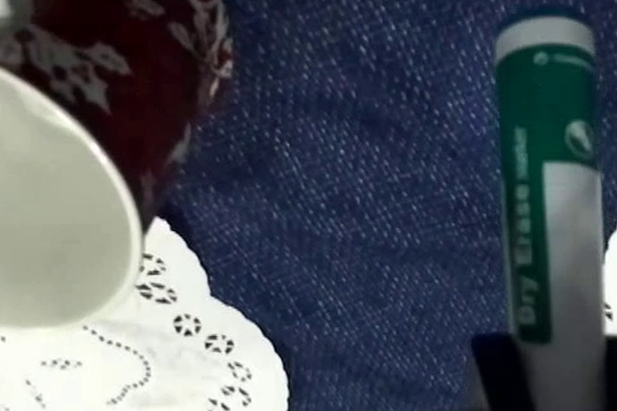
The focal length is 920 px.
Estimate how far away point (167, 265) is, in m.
0.359
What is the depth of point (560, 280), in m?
0.160
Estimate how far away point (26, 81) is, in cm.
19.9
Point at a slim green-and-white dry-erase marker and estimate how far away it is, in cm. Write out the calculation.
Pixel: (545, 54)
Edges: (505, 229), (601, 225)
Size in pixels = sqrt((601 - 505)^2 + (229 - 225)^2) = 96 px
Real size ≈ 1.7 cm
Depth = focal length * real size / size in pixels = 920 * 1.7 / 96 = 16.3 cm
